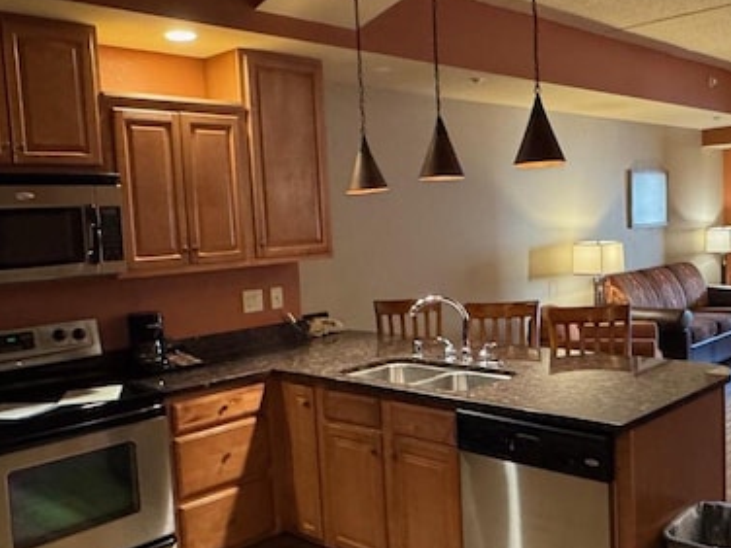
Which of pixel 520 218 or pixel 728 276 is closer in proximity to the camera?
pixel 520 218

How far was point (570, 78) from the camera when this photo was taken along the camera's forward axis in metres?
4.93

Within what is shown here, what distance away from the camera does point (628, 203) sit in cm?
713

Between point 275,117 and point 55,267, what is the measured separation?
1.25 m

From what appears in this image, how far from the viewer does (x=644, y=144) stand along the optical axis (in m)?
7.34

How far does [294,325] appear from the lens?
4141mm

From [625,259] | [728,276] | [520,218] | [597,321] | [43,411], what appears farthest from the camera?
[728,276]

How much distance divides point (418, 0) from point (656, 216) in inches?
180

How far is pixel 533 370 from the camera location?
2.99 meters

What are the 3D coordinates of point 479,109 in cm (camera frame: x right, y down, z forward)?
(85, -122, 545)

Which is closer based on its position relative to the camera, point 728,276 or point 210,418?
point 210,418

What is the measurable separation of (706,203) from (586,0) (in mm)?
4869

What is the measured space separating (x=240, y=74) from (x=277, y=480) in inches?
75.2

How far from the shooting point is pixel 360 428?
305 centimetres

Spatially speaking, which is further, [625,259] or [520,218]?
[625,259]

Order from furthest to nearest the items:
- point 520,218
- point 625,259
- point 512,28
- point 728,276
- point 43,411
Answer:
point 728,276 > point 625,259 > point 520,218 > point 512,28 > point 43,411

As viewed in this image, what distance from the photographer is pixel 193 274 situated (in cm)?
377

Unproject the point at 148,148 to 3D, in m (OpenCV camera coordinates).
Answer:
(-0.93, -0.54, 3.30)

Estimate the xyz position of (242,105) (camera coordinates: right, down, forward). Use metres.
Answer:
(-0.57, -0.79, 3.56)

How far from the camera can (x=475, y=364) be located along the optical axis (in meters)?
3.18

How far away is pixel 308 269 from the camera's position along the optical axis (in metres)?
4.31

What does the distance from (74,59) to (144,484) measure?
1698mm

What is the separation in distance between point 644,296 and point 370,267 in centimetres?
322
